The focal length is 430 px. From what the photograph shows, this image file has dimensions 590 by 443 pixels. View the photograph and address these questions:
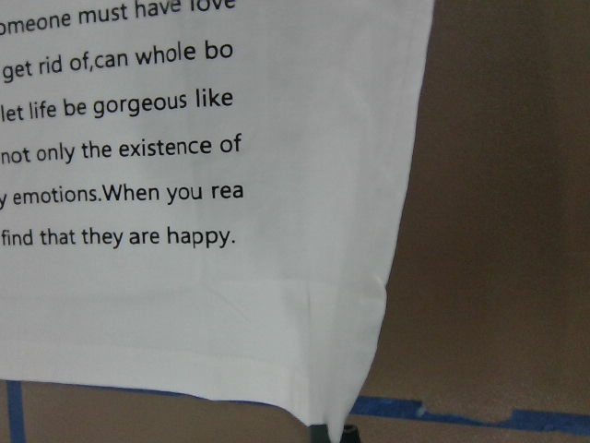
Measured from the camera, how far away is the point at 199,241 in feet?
0.709

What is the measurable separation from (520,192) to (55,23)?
24.4 centimetres

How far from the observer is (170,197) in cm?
21.6

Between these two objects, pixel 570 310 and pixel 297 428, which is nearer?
pixel 570 310

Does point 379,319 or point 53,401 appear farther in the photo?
point 53,401

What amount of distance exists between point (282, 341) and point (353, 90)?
12.6 cm

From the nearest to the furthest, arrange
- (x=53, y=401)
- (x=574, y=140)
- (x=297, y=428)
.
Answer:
(x=574, y=140) → (x=297, y=428) → (x=53, y=401)

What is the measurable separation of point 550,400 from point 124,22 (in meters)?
0.274

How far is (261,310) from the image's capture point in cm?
21.4

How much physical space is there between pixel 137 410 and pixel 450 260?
0.608 feet

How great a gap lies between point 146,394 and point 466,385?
0.549ft

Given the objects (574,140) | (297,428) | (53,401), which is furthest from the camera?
(53,401)

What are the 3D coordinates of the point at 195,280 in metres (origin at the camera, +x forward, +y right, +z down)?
(0.219, -0.051, 0.031)

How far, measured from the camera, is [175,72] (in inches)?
8.25

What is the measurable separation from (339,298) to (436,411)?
0.074 m

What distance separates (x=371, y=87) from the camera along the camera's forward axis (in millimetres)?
194

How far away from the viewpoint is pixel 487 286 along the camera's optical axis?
0.646ft

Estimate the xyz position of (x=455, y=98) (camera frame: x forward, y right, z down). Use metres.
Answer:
(0.191, 0.072, -0.055)

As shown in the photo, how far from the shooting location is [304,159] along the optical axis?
7.98 inches

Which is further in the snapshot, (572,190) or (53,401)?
(53,401)

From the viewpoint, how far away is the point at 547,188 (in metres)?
0.188

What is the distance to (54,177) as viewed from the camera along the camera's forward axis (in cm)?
22.7

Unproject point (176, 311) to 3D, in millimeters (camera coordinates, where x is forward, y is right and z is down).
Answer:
(222, -62, 48)
